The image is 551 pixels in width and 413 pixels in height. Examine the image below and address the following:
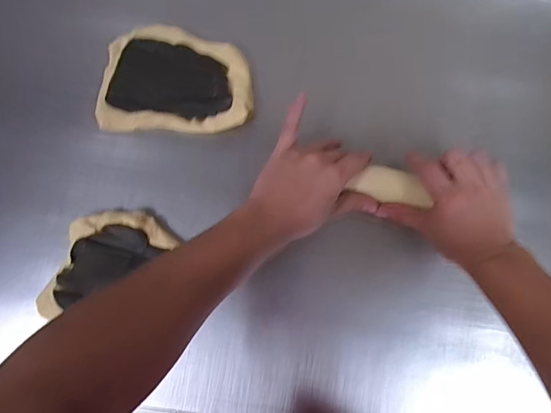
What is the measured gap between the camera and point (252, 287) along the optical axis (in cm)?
43.1

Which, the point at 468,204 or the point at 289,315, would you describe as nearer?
the point at 468,204

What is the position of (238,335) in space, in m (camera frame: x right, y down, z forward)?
(-0.045, 0.159, 0.441)

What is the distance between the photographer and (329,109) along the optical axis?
18.23 inches

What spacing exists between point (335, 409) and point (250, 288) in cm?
18.1

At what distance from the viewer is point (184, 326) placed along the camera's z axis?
0.970 feet

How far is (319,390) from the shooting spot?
0.436m

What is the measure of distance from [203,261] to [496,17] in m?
0.523

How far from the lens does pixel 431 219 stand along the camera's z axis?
38.7 cm

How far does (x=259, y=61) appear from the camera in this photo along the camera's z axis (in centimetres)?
47.9

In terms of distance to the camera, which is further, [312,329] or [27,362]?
[312,329]

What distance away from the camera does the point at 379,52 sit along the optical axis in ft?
1.653

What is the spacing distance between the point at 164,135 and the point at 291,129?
0.548 ft

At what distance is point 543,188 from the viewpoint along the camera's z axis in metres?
0.493

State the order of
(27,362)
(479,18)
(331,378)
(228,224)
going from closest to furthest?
1. (27,362)
2. (228,224)
3. (331,378)
4. (479,18)

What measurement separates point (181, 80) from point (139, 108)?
64 mm

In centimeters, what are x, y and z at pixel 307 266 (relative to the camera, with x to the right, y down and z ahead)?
(4.0, 7.5, 44.6)

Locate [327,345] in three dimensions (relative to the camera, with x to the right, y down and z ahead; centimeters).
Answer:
(6.5, 17.2, 44.1)

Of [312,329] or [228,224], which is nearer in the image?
[228,224]

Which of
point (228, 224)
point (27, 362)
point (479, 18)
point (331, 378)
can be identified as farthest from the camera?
point (479, 18)

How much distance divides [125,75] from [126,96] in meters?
0.030

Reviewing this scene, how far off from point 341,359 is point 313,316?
0.063 meters

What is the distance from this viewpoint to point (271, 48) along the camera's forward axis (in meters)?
0.485
